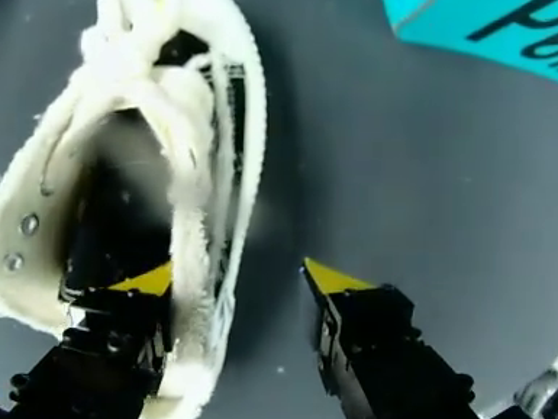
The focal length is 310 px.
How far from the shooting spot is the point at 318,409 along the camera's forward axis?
0.206 m

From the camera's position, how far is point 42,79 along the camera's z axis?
0.147m

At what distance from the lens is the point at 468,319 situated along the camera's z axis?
0.215 metres

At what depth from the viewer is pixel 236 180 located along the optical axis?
128mm

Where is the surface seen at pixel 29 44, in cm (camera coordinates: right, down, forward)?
(-17.7, -11.0, 14.1)

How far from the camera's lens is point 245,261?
0.180 metres

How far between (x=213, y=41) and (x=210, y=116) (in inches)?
1.29

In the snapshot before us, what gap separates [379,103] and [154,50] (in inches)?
5.51

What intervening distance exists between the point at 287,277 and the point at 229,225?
7.1 cm

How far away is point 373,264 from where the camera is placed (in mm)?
192

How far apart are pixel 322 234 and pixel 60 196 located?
14.1 cm

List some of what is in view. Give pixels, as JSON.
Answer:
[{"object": "shoe", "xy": [142, 160]}]

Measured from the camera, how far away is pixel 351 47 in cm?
17.2

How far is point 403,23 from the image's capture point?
0.159 meters

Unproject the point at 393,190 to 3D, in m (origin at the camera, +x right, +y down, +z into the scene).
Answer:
(0.073, -0.010, 0.187)

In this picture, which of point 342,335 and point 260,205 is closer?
point 342,335

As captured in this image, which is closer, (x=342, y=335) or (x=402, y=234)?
(x=342, y=335)

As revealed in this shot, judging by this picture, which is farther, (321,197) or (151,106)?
(321,197)
